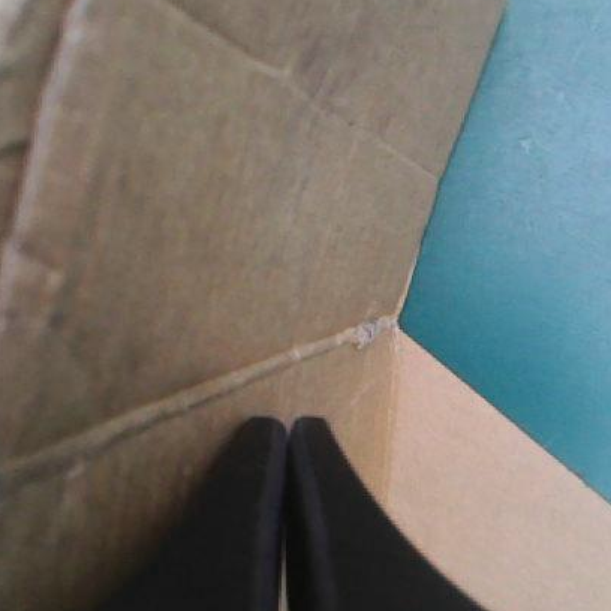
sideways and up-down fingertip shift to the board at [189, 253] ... left: 1 centimetre; up: 4 centimetres
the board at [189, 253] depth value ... 9 centimetres
